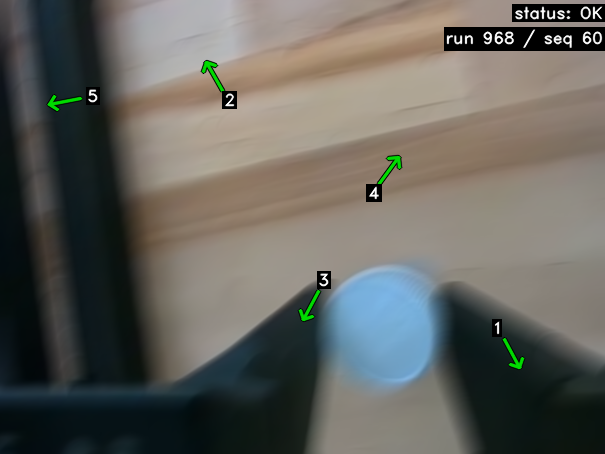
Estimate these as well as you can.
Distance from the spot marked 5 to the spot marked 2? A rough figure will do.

7 centimeters

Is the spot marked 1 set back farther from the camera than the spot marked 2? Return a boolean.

false

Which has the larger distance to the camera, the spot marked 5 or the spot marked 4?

the spot marked 5

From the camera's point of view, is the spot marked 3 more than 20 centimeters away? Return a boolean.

false

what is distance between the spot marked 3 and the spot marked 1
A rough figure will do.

4 centimeters

